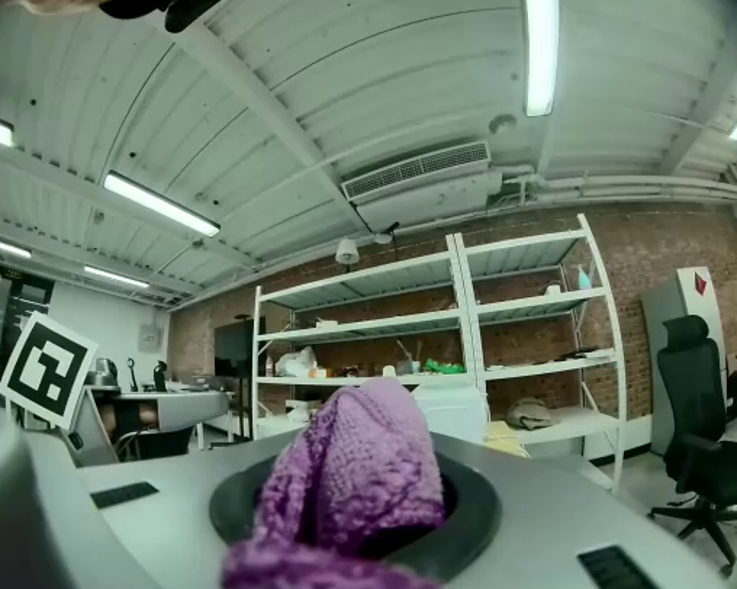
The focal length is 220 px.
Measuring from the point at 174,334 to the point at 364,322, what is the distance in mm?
5310

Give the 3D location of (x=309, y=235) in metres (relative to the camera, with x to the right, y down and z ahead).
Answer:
(-0.808, -0.826, 2.957)

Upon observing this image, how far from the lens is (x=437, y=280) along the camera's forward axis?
6.782 ft

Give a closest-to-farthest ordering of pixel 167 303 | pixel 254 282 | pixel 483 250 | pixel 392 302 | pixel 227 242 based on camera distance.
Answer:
pixel 483 250, pixel 392 302, pixel 227 242, pixel 254 282, pixel 167 303

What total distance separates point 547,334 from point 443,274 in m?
1.105

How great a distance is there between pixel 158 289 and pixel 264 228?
11.633 ft

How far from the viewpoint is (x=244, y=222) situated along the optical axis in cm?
251.8

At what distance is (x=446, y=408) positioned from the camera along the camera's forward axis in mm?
750

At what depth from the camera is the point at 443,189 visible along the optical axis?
6.091 ft

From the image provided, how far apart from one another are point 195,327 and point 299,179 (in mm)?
3825

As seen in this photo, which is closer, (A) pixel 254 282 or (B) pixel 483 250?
(B) pixel 483 250

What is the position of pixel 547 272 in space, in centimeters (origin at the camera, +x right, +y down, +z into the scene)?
(170.6, -24.8, 178.5)

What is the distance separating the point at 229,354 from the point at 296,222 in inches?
75.73

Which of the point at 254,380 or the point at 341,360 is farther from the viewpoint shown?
the point at 341,360

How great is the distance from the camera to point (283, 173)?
1919 mm

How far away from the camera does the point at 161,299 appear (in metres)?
4.145

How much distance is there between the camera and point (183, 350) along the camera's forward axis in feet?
12.382

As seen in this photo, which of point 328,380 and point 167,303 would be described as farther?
point 167,303

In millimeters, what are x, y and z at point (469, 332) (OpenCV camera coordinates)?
(649, 238, 1328)

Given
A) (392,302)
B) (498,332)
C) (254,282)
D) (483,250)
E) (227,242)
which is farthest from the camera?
(254,282)

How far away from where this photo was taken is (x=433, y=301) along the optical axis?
2.134 meters

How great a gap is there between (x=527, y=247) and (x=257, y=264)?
3.497m

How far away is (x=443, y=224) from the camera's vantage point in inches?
86.67
